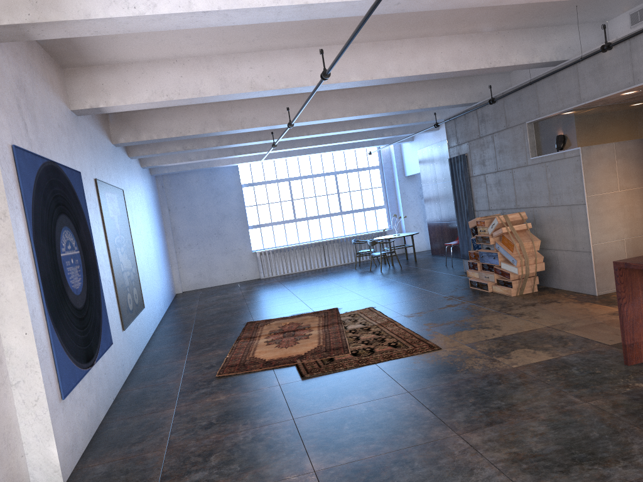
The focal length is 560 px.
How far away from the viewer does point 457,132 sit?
1150cm

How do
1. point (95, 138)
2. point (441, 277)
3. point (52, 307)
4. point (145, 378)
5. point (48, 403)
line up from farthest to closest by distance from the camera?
point (441, 277), point (95, 138), point (145, 378), point (52, 307), point (48, 403)

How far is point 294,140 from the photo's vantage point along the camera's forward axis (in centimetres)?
1402

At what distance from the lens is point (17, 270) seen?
4.18 m

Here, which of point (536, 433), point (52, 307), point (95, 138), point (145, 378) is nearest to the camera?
point (536, 433)

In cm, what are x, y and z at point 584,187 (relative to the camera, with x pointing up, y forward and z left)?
(93, 789, -340)

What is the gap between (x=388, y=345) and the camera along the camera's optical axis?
22.9 ft

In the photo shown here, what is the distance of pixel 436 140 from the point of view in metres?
15.1

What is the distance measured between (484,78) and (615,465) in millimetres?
9047

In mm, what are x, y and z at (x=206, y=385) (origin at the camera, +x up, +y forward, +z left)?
(-1543, 6473, 1616)

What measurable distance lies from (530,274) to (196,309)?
24.8ft

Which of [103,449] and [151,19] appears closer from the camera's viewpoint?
[151,19]

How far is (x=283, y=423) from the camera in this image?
16.1 ft

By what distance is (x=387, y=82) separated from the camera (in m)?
7.92

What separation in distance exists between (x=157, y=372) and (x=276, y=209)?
10.6m

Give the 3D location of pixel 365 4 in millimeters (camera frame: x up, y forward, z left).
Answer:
(2100, 4685, -166)

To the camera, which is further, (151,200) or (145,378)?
(151,200)

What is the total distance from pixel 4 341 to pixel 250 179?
13598 millimetres

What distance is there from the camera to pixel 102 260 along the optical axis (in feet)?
23.3

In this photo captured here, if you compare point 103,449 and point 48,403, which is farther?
point 103,449

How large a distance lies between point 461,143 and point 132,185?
670 cm

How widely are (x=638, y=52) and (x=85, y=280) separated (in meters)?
6.83

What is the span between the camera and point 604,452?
357cm
